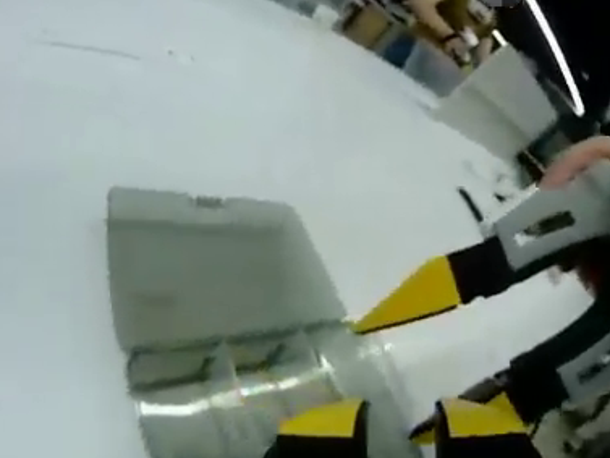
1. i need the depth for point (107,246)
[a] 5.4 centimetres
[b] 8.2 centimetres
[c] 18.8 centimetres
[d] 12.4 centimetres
[c] 18.8 centimetres
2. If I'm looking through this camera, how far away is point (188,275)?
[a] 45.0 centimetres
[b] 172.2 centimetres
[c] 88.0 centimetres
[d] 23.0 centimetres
[d] 23.0 centimetres
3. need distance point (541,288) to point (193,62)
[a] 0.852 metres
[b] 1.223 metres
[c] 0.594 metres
[a] 0.852 metres
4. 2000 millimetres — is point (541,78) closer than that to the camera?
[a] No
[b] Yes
[a] No
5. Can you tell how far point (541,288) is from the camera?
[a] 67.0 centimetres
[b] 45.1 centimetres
[a] 67.0 centimetres
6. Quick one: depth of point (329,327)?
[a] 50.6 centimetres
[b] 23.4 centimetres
[b] 23.4 centimetres
